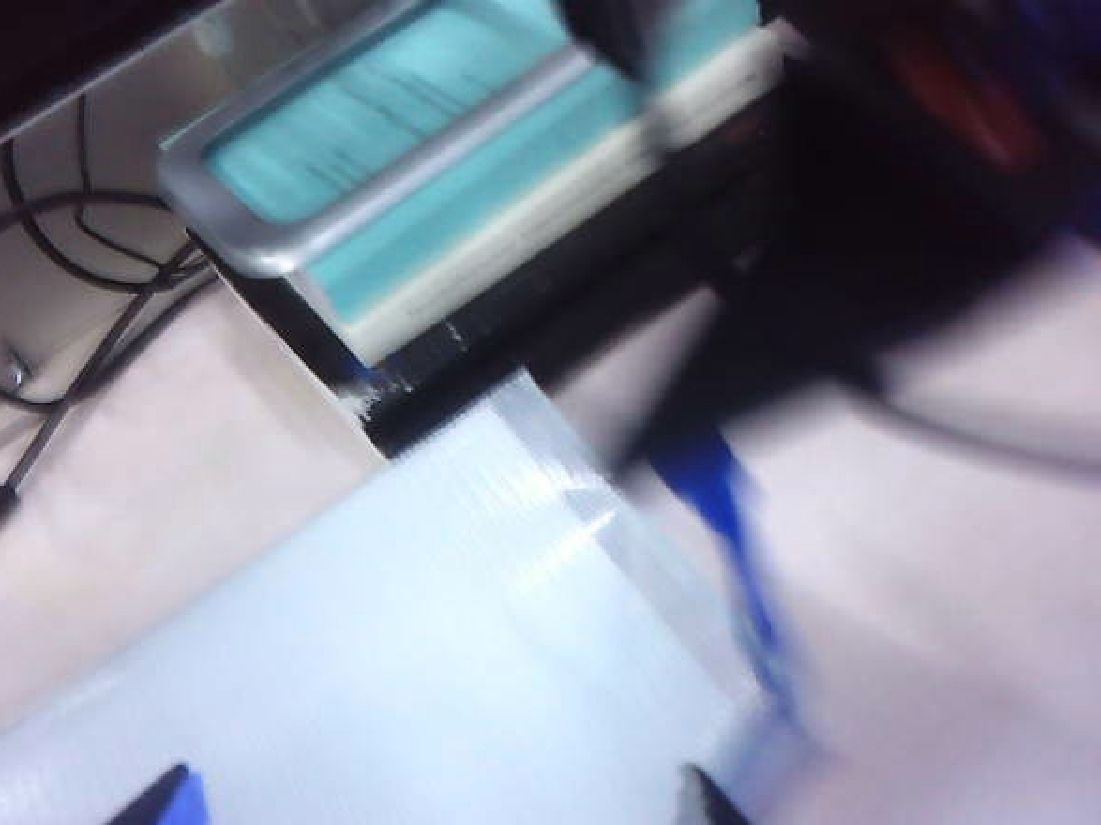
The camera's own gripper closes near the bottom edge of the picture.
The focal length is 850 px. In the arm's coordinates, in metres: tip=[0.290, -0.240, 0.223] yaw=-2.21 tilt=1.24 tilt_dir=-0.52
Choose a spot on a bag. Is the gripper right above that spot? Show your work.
Bag: pixel (407, 677)
Where the gripper would land: below the picture
Offset right in the picture ≈ -0.096 m
Offset up in the picture ≈ 0.112 m
Picture right, in the arm's axes = (cos(yaw), sin(yaw)) = (cos(-2.21), sin(-2.21)) = (-0.597, -0.803)
Picture up, in the arm's axes = (-sin(yaw), cos(yaw)) = (0.803, -0.597)
Move = offset right · picture right + offset up · picture up = -0.096 · (-0.597, -0.803) + 0.112 · (0.803, -0.597) = (0.147, 0.010) m
New position = tip + move = (0.290, -0.240) + (0.147, 0.010) = (0.437, -0.230) m
Length of the move = √(0.147² + 0.010²) = 0.147 m
Lined up (within 0.02 m)? 0.147 ≥ 0.02, so no
